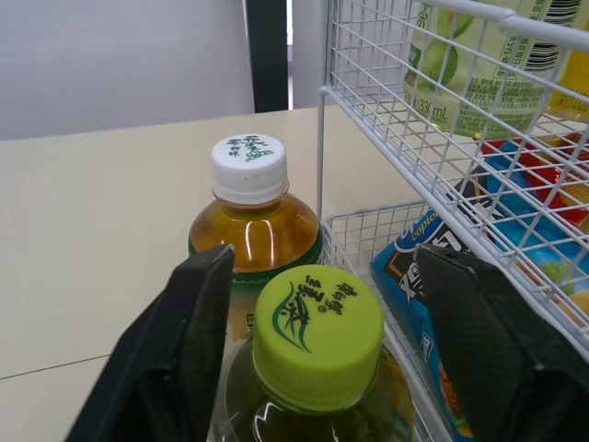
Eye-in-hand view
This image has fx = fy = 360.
Is the white cap near (250, 175) small enough across to fit a 1 centimeter opening? Answer: no
will need to grip the lime cap near (317, 324), how wide is it
[centimetres] Leave out the unit. Answer: 2.6
the depth at the green-capped bottle near (314, 378)? [centimetres] Leave out the unit. Answer: 7.0
Not the pixel distance, the real one: how far is the white cap near (250, 175) from the yellow bottle near (254, 215)? [centimetres] Leave out the unit. Answer: 2.0
